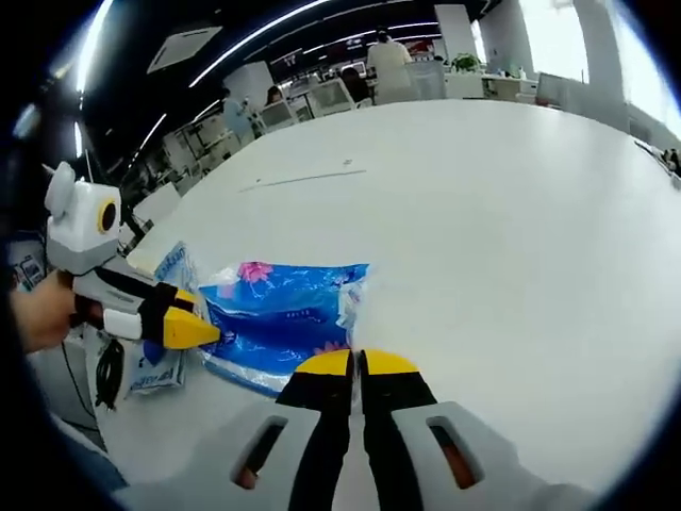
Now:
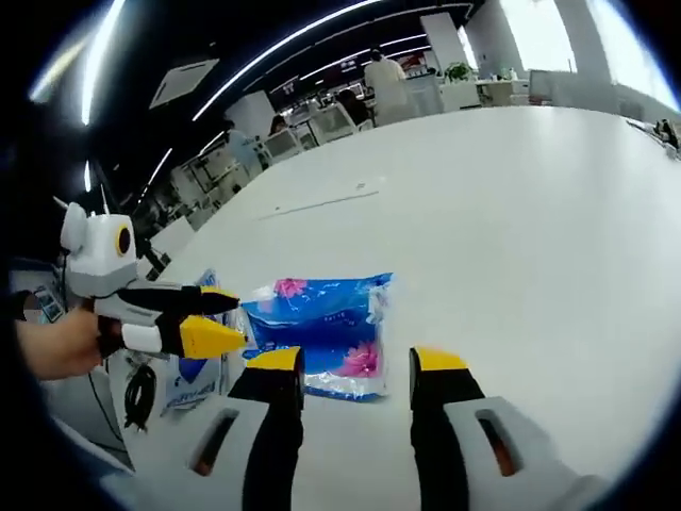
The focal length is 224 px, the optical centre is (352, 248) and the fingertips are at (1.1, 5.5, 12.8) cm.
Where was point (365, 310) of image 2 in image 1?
[334, 311]
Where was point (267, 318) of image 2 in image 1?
[225, 306]
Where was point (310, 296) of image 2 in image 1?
[274, 283]
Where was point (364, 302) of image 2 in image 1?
[333, 302]
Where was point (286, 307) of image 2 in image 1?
[249, 293]
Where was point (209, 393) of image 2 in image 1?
[169, 380]
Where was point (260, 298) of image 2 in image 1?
[221, 282]
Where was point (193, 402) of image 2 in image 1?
[154, 388]
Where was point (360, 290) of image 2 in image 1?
[329, 282]
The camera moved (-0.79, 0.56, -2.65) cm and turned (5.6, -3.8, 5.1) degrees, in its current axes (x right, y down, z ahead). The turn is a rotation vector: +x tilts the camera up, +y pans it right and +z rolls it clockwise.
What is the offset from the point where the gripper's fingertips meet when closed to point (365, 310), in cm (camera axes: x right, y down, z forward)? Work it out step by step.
Match in image 1: (334, 311)
Lens distortion: small
Without the rotation = (334, 311) rotated by (-5.6, 3.8, -5.1) degrees = (355, 336)
Shift in y = 336 - 310 = 26 px
Pixels from centre = 336 - 248 = 88 px
Depth = (focal length * move down - pixels from centre * move ahead) / shift = (224 * 0.56 - 88 * (-2.65)) / 26 = (125.44 - (-233.2)) / 26 = 358.64 / 26 = 13.8 cm
Right of the camera = (x - centre x) * depth / focal length = (365 - 352) * 13.8 / 224 = 0.8 cm
Down from the camera = (y - centre y) * depth / focal length = (310 - 248) * 13.8 / 224 = 3.8 cm
From the fingertips = (right, down, depth) - fingertips = (0.8, 3.8, 13.8) - (1.1, 5.5, 12.8) = (-0.3, -1.7, 1.0) cm
Would closing now pinch that exact spot? maybe
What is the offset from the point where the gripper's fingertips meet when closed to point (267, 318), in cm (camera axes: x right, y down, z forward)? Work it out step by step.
Match in image 1: (225, 306)
Lens distortion: too large to triangulate
Depth ~ 17.4 cm
Right of the camera ~ -7.2 cm
Down from the camera ~ 6.0 cm
From the fingertips = (right, down, depth) - fingertips = (-7.2, 6.0, 17.4) - (1.1, 5.5, 12.8) = (-8.3, 0.5, 4.6) cm
Would closing now pinch that exact spot? no
